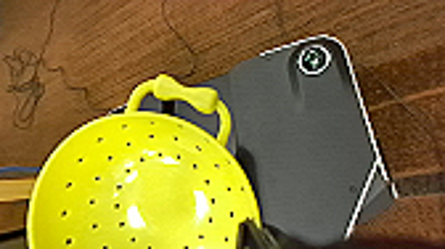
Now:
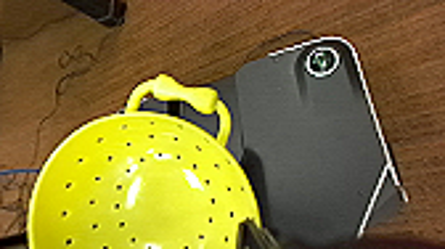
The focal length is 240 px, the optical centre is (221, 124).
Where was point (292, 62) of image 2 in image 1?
[285, 60]
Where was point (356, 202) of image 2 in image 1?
[346, 198]
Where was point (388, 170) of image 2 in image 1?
[377, 167]
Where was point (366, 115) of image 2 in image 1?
[356, 109]
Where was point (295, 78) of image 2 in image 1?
[287, 75]
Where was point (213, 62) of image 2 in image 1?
[205, 61]
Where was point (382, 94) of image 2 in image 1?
[374, 91]
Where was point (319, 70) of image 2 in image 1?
[311, 67]
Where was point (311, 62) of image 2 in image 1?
[303, 59]
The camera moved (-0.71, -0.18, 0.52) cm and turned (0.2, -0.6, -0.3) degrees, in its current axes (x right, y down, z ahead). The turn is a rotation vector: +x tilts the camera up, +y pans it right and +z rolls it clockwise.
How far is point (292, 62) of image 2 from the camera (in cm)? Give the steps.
In image 1: (285, 60)
Lens distortion: small
Corrected for the turn = (285, 60) rotated by (-0.2, 0.6, 0.3) degrees = (288, 61)
Shift in x = 288 - 292 = -4 px, too small to triangulate
Depth by eye ≈ 46.3 cm
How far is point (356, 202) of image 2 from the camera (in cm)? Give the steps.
In image 1: (346, 198)
Lens distortion: small
Corrected for the turn = (346, 198) rotated by (-0.2, 0.6, 0.3) degrees = (349, 200)
Shift in x = 349 - 356 = -7 px, too small to triangulate
Depth by eye ≈ 35.5 cm
